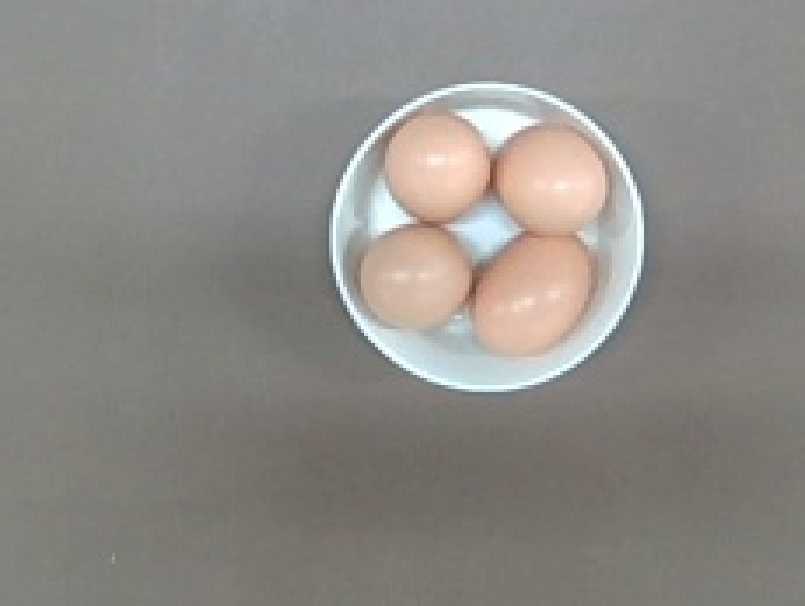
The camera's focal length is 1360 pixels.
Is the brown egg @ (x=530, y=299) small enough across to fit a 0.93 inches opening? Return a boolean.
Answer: false
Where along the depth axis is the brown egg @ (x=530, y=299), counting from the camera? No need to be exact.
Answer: 20 inches
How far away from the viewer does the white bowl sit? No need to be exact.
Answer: 21 inches
